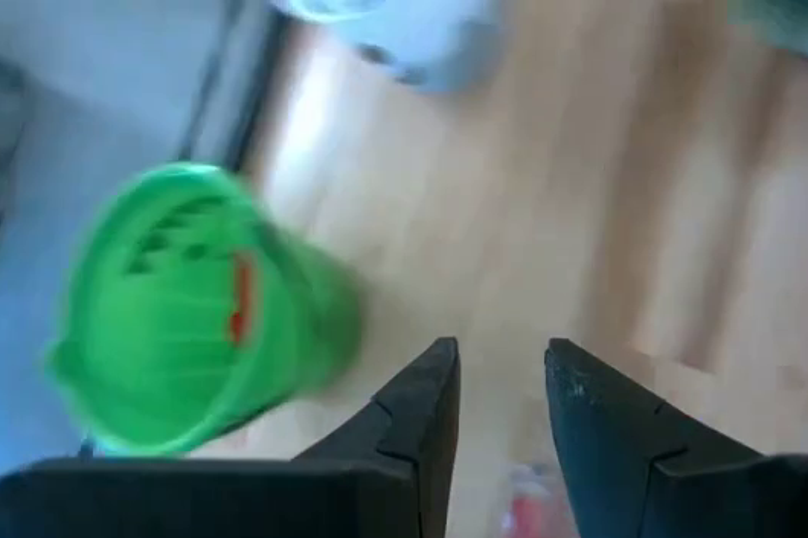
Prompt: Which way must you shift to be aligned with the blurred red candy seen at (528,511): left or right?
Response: For alignment with the blurred red candy seen at (528,511), the direction of travel is right.

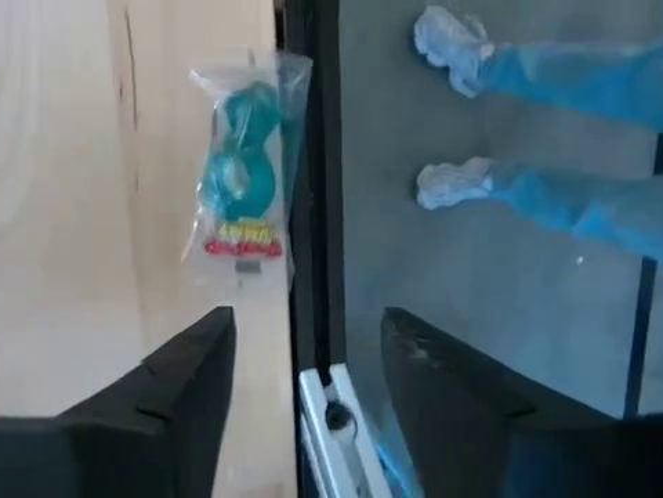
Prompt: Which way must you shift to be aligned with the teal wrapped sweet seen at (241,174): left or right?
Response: For alignment with the teal wrapped sweet seen at (241,174), the direction of travel is left.

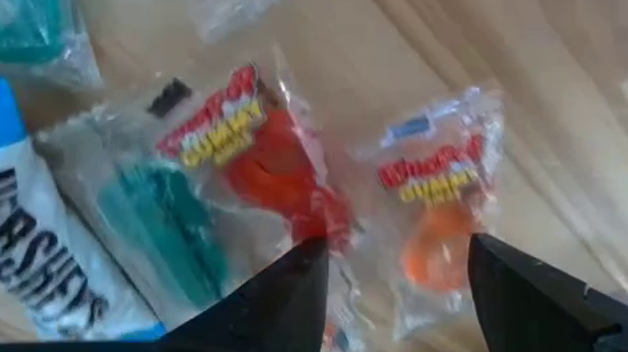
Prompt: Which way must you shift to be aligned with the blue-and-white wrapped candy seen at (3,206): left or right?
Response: For alignment with the blue-and-white wrapped candy seen at (3,206), the direction of travel is left.

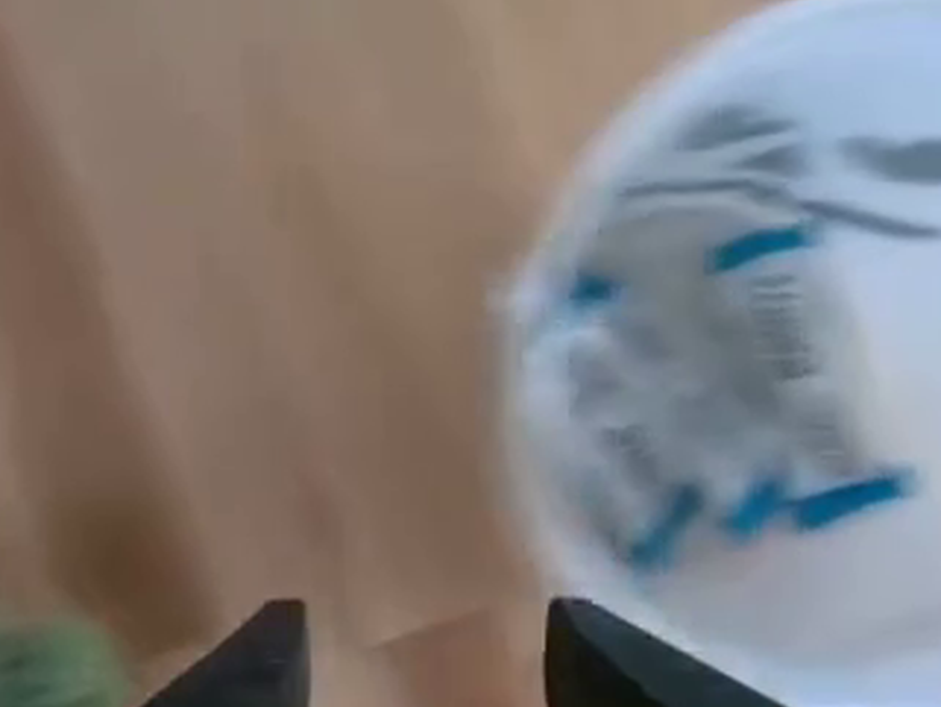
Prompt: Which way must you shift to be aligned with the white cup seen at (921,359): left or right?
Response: For alignment with the white cup seen at (921,359), the direction of travel is right.

